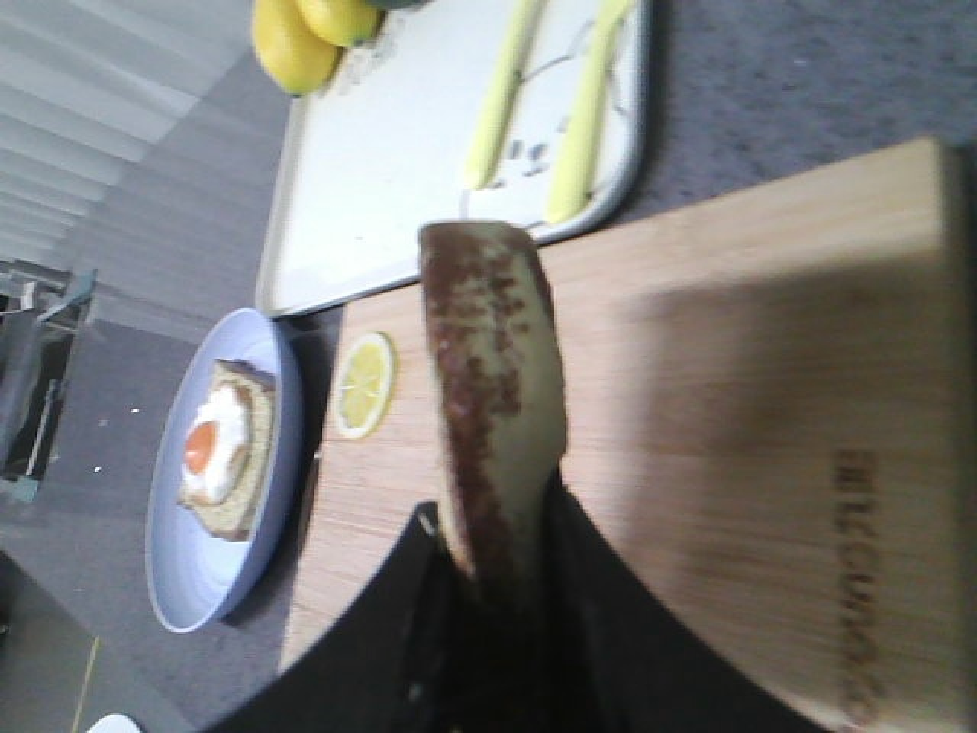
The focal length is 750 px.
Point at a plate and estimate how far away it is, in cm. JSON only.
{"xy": [202, 573], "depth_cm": 54.3}
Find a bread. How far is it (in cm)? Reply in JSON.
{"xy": [493, 350], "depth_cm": 10.2}
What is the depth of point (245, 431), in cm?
48.4
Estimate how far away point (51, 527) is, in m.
0.943
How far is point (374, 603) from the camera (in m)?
0.083
